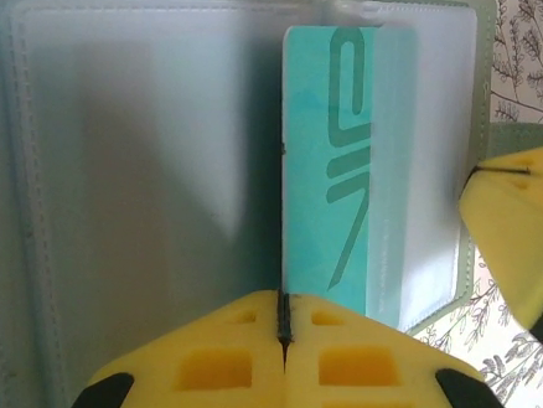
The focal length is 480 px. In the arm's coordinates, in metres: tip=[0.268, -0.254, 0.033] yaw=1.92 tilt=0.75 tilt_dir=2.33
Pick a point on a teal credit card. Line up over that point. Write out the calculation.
Teal credit card: pixel (348, 75)
Where the gripper would land: (237, 290)
Offset right in the picture ≈ 0.021 m
Offset up in the picture ≈ 0.046 m
Picture right, in the arm's axes = (cos(yaw), sin(yaw)) = (cos(1.92), sin(1.92)) = (-0.342, 0.940)
Picture up, in the arm's axes = (-sin(yaw), cos(yaw)) = (-0.940, -0.342)
Move = offset right · picture right + offset up · picture up = 0.021 · (-0.342, 0.940) + 0.046 · (-0.940, -0.342) = (-0.050, 0.004) m
New position = tip + move = (0.268, -0.254) + (-0.050, 0.004) = (0.218, -0.250) m
Distance to move = √((-0.050)² + 0.004²) = 0.050 m
Lined up already (within 0.02 m)? 0.050 ≥ 0.02, so no
